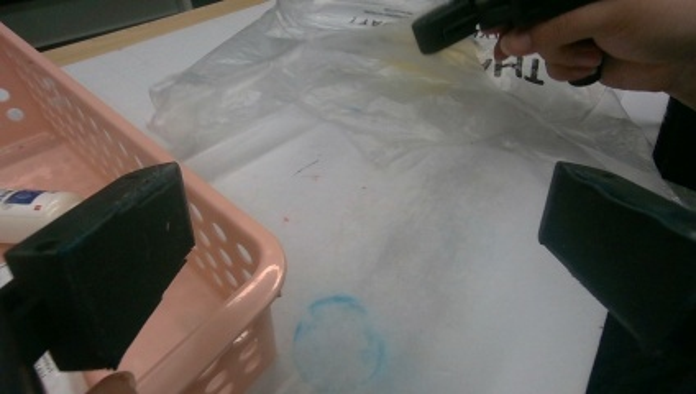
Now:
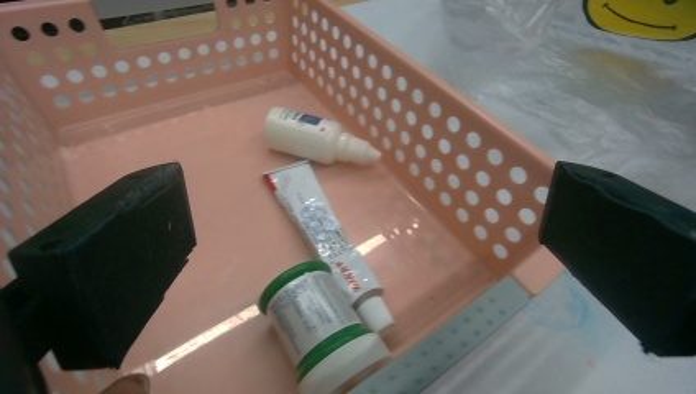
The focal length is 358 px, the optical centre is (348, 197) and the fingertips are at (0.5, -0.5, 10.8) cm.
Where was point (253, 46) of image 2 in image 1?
out of view
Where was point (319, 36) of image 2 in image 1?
[55, 103]
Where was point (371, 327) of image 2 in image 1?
out of view
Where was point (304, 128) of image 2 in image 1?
[12, 211]
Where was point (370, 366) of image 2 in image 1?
out of view
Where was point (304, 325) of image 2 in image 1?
out of view
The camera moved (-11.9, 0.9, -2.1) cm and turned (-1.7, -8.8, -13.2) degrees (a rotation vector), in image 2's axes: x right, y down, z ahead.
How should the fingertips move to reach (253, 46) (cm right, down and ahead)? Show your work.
Same point in image 1: out of view, so can't triangulate
Depth by eye ≈ 30.4 cm
Right of the camera = (x − centre x) × depth / focal length = (253 − 348) × 30.4 / 358 = -8.1 cm
Down from the camera = (y − centre y) × depth / focal length = (46 − 197) × 30.4 / 358 = -12.8 cm
From the fingertips = (right, down, depth) − fingertips = (-8.1, -12.8, 30.4) − (0.5, -0.5, 10.8) = (-8.6, -12.3, 19.6) cm
Is that point where the fingertips would close? no
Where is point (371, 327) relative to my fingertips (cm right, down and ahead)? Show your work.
Same point in image 1: out of view, so can't triangulate
Depth by eye ≈ 17.8 cm
Right of the camera = (x − centre x) × depth / focal length = (371 − 348) × 17.8 / 358 = 1.1 cm
Down from the camera = (y − centre y) × depth / focal length = (327 − 197) × 17.8 / 358 = 6.5 cm
From the fingertips = (right, down, depth) − fingertips = (1.1, 6.5, 17.8) − (0.5, -0.5, 10.8) = (0.6, 7.0, 7.0) cm
Is that point where the fingertips would close? no
